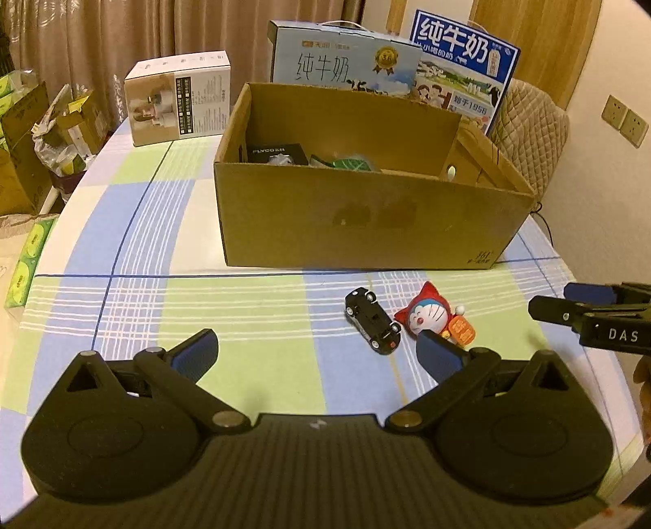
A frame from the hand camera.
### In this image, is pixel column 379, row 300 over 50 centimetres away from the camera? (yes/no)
No.

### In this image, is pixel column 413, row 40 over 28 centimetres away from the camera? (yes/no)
Yes.

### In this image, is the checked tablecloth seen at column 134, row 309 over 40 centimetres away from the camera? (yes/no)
No.

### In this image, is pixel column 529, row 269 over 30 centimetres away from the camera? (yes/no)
Yes.

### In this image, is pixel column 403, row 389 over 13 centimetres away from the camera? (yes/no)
Yes.

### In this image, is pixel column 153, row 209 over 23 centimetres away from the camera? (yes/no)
Yes.

